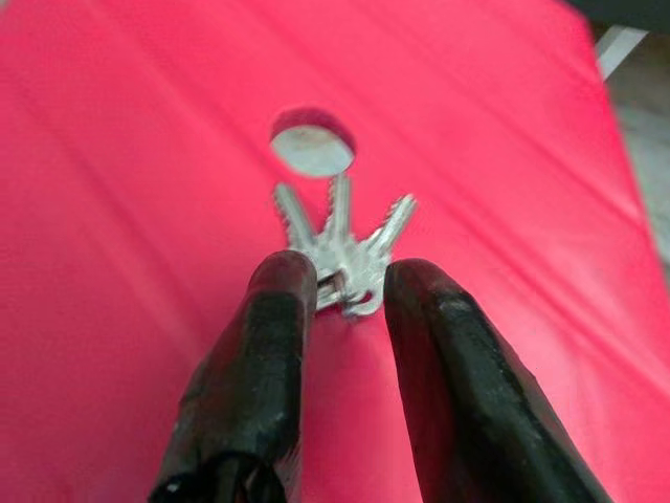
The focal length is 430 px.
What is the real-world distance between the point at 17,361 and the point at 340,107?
127mm

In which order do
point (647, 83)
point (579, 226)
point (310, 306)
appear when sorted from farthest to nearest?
point (647, 83), point (579, 226), point (310, 306)

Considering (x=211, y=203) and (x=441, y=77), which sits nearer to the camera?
(x=211, y=203)

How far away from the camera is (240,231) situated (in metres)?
0.13

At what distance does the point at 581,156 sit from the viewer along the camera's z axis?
0.526 ft

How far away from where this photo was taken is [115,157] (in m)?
0.14

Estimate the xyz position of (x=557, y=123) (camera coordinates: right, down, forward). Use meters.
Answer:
(0.090, -0.049, 0.167)

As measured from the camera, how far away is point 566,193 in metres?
0.15

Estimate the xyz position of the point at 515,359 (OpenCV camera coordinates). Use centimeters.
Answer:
(2.7, 1.7, 6.2)

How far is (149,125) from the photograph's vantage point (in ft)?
0.48

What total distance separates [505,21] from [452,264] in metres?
0.13

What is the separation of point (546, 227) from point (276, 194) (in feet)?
0.30

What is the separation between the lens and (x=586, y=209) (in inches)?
5.86

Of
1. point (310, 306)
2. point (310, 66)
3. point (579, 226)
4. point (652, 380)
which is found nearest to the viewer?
point (310, 306)

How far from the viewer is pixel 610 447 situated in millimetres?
114

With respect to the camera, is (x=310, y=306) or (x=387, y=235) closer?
(x=310, y=306)

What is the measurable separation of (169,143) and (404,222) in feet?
0.27

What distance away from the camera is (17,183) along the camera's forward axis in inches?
5.14

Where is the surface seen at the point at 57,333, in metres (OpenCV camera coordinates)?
(-0.072, 0.023, 0.111)

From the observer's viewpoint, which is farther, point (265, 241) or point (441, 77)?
point (441, 77)

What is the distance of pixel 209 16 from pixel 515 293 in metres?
0.16

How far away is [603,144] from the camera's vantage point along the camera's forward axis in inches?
6.49
